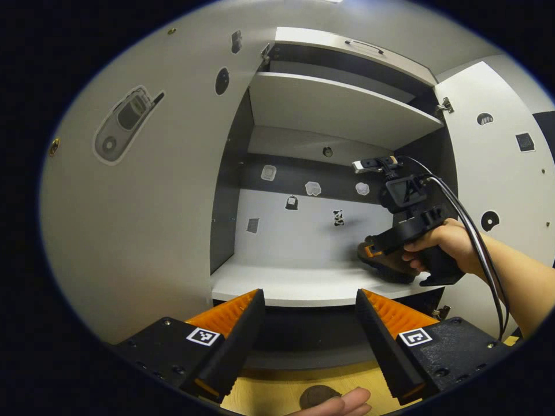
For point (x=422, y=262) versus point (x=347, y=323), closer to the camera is point (x=422, y=262).
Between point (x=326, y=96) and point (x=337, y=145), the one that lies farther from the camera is point (x=337, y=145).
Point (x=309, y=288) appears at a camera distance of 10.9 inches.
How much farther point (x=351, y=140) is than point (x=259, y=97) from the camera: 5.8 inches.
